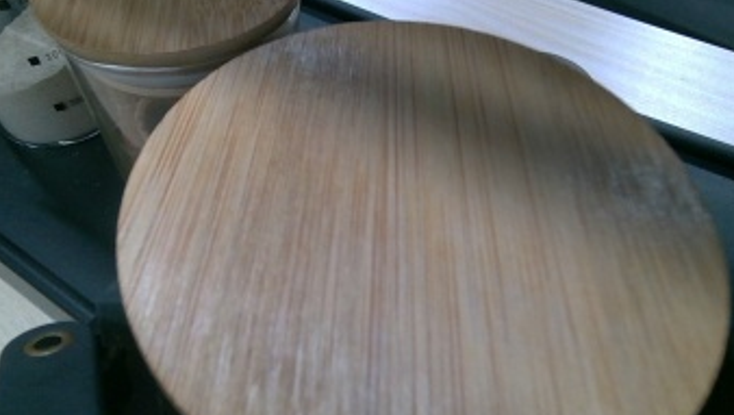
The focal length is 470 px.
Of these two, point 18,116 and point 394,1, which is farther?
point 394,1

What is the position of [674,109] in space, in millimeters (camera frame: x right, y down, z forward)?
(158, -50, 254)

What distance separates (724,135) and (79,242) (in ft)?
0.972

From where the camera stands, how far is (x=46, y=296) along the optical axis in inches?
5.82

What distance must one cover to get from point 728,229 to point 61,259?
0.838 ft

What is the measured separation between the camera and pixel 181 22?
0.105m

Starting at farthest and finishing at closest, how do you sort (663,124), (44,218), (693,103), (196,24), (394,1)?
(394,1)
(693,103)
(663,124)
(44,218)
(196,24)

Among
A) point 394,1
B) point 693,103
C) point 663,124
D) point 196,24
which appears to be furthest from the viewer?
point 394,1

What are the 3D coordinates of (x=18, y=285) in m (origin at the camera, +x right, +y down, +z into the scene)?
(-0.129, 0.029, 0.165)

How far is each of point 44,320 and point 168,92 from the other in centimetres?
10.6

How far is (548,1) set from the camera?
0.304 meters

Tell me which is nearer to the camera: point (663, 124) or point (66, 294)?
point (66, 294)

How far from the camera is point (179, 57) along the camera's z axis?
10.1 cm

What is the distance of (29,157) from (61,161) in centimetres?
1.4

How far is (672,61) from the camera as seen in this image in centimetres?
27.8

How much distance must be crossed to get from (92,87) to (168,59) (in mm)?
29

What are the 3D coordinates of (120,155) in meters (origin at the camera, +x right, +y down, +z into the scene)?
(-0.075, -0.016, 0.138)

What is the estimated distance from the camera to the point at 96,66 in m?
0.103

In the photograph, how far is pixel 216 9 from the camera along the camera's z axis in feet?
0.358

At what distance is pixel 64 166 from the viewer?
0.605 ft

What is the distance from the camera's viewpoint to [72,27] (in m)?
0.102

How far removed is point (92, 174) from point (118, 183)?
0.012 meters

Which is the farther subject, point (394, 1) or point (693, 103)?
point (394, 1)
